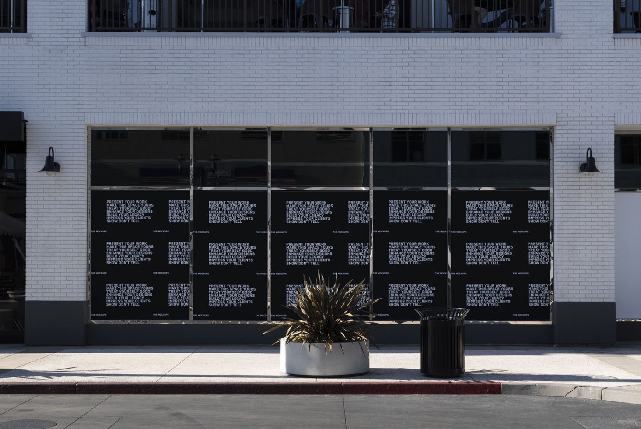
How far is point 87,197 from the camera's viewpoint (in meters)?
14.3

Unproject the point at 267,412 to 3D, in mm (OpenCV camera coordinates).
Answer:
(-620, 2333, 8969)

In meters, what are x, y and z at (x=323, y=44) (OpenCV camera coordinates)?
(0.06, -3.22, 14.38)

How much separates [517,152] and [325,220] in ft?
12.7

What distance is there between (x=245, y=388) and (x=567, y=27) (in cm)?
915

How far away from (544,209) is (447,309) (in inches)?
172

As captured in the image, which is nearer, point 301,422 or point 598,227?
point 301,422

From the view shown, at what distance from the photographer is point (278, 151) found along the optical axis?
568 inches

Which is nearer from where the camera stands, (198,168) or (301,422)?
(301,422)

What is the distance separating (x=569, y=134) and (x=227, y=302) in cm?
716

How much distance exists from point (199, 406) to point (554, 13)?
1008 cm

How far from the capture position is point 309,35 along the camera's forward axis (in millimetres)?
14367

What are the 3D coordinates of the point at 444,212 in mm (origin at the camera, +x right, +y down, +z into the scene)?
(2338, -29, 14344)

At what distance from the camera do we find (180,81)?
14.4 meters

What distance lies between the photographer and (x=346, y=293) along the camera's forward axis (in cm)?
1109

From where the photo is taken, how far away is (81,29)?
1440 cm

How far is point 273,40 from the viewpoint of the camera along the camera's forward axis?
14375mm

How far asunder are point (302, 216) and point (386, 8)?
4.39m

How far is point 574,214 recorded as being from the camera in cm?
1418

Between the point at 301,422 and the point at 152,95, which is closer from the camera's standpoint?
the point at 301,422

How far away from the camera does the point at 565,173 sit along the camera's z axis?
14195 millimetres
